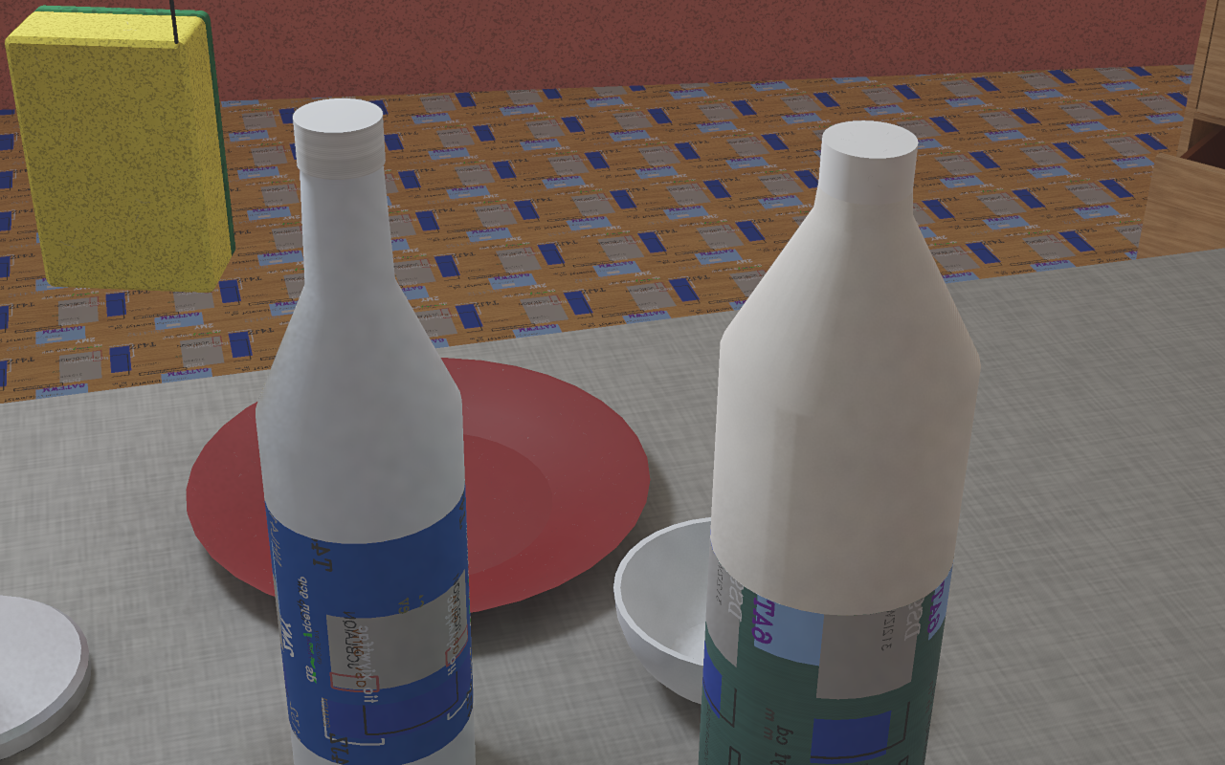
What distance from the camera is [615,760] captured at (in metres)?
0.749

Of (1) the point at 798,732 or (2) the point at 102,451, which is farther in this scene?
(2) the point at 102,451

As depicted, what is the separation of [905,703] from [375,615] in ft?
0.648

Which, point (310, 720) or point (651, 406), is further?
point (651, 406)

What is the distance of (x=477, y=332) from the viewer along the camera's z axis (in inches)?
108.81

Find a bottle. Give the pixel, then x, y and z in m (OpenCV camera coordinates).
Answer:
(837, 479), at (0.073, 0.031, 0.562)

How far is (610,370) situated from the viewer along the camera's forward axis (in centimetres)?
103.1

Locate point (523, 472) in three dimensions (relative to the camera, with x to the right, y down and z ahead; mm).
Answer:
(-48, 49, 930)

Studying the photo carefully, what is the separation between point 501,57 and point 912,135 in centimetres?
313.7

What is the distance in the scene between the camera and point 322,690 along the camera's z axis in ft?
2.201

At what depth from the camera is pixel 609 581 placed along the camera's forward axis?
85.6 centimetres

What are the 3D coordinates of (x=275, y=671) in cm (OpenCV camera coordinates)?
(-15.5, 13.3, 79.5)

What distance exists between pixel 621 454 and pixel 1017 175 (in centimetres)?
255.0

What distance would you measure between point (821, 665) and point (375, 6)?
309.2 centimetres

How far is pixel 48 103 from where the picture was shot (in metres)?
0.627

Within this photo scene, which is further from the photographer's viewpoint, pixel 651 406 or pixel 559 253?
pixel 559 253

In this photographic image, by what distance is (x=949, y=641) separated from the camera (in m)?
0.820

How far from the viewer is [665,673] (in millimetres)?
748
